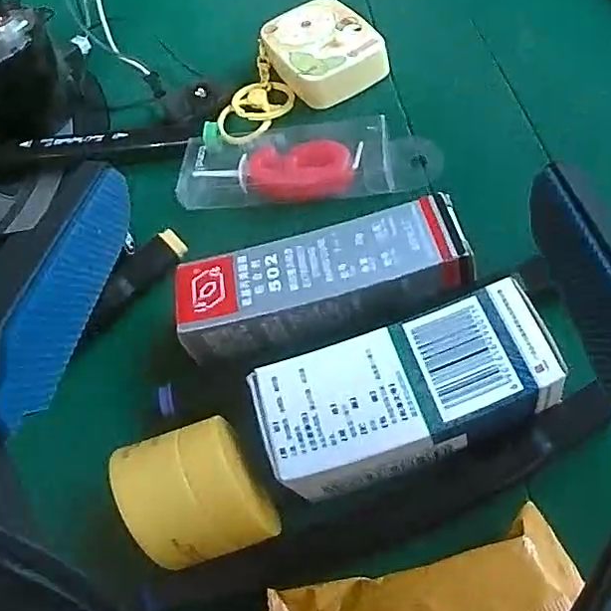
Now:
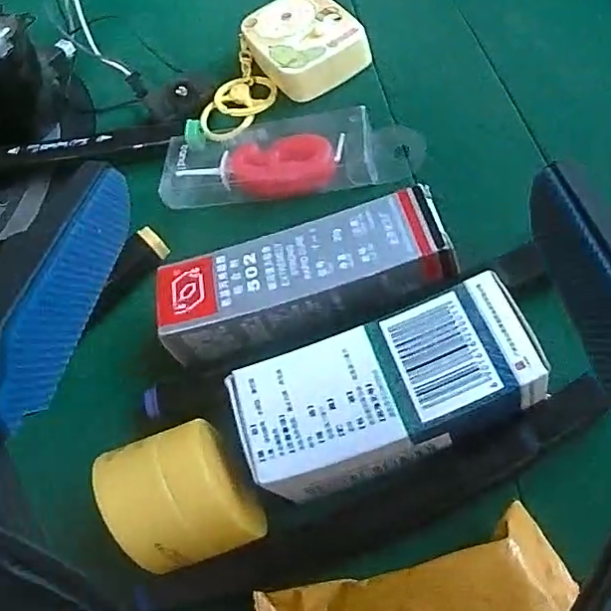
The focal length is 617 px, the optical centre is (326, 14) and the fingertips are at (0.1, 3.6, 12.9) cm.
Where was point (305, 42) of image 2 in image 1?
[325, 50]
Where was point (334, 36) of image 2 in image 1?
[354, 46]
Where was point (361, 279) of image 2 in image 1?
[382, 282]
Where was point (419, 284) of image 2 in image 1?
[437, 289]
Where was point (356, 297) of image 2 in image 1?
[376, 300]
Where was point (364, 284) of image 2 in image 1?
[385, 287]
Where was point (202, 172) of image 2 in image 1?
[219, 174]
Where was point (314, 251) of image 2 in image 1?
[336, 254]
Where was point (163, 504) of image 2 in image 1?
[182, 499]
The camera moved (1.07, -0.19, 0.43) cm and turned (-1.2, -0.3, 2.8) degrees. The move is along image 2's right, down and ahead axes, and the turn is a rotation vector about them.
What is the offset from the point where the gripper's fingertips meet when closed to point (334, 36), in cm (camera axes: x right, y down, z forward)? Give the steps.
Match in image 1: (354, 46)
Lens distortion: small
Corrected for the turn = (354, 46) rotated by (1.2, 0.3, -2.8) degrees = (358, 32)
Shift in x = 358 - 334 = 24 px
Pixels from centre = 358 - 326 = 32 px
Depth = (focal length × move right - pixels from centre × move ahead) / shift = (617 × 1.07 - 32 × 0.43) / 24 = (660.19 - 13.76) / 24 = 646.43 / 24 = 26.9 cm
Right of the camera = (x - centre x) × depth / focal length = (334 - 326) × 26.9 / 617 = 0.3 cm
Down from the camera = (y - centre y) × depth / focal length = (36 - 14) × 26.9 / 617 = 1.0 cm
Offset = (right, down, depth) - fingertips = (0.3, 1.0, 26.9) - (0.1, 3.6, 12.9) = (0.2, -2.6, 14.0) cm
Would closing now pinch that exact spot? no
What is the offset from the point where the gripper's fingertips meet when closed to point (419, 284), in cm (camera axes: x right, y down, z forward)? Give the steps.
Match in image 1: (437, 289)
Lens distortion: too large to triangulate
Depth by eye ≈ 16.7 cm
Right of the camera ≈ 2.7 cm
Down from the camera ≈ 7.9 cm
Offset = (right, down, depth) - fingertips = (2.7, 7.9, 16.7) - (0.1, 3.6, 12.9) = (2.6, 4.3, 3.8) cm
Would closing now pinch that exact spot? no
